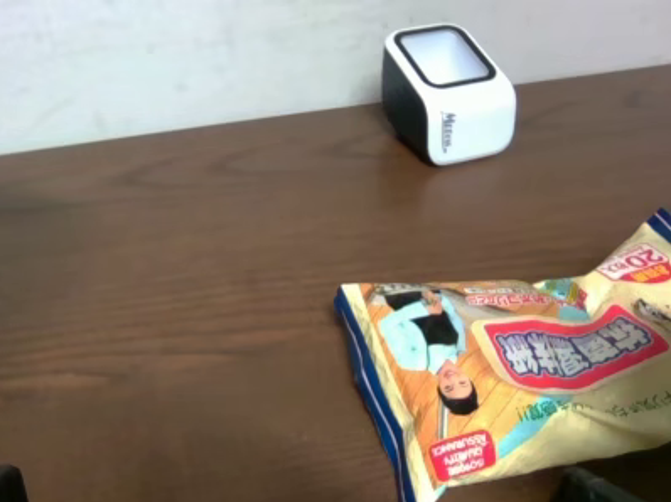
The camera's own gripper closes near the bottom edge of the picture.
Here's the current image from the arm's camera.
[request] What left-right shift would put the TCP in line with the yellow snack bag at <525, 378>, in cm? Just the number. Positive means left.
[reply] -11.7
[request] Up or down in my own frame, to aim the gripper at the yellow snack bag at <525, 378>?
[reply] down
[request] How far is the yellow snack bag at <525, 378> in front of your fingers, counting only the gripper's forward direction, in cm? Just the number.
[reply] 14.9
